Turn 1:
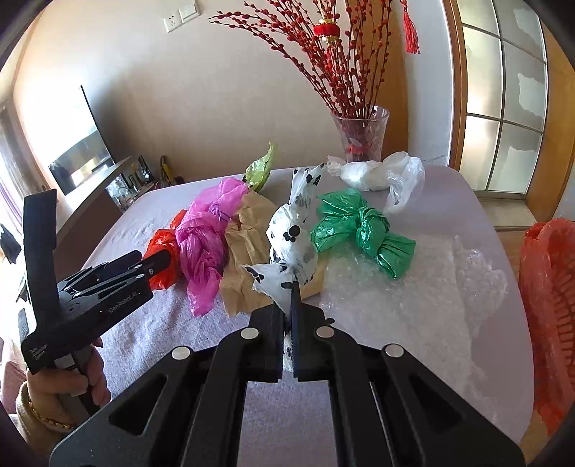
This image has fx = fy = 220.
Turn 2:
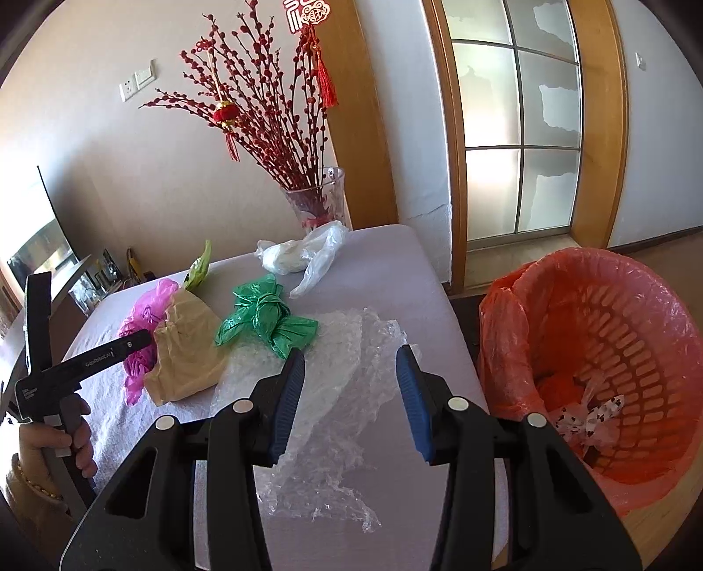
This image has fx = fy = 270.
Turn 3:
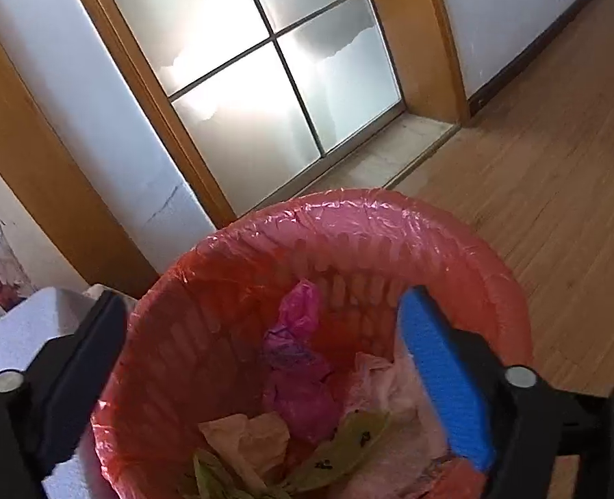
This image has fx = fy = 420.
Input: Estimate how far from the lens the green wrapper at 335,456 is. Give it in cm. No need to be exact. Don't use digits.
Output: Thirty-three centimetres
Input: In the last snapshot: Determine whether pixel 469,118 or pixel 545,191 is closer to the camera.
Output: Pixel 545,191
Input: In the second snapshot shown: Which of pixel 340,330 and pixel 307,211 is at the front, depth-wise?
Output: Pixel 340,330
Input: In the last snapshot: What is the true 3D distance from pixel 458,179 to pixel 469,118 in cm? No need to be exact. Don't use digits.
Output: Thirty-seven centimetres
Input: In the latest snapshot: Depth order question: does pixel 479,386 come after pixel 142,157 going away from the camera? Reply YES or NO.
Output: NO
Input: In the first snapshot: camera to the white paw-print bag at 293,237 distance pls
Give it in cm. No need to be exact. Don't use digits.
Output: Thirteen centimetres
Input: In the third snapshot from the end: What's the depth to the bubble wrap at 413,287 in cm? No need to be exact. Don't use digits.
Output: Seventeen centimetres
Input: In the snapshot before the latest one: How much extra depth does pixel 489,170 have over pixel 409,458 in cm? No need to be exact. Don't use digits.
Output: Ninety-four centimetres
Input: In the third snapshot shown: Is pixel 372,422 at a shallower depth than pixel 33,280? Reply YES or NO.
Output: YES
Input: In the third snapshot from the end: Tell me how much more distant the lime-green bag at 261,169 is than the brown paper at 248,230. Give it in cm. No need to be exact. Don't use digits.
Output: Eight centimetres
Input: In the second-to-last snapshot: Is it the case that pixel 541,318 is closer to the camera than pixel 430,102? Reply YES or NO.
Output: YES
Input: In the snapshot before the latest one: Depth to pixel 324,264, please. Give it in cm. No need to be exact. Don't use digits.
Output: Twenty-eight centimetres
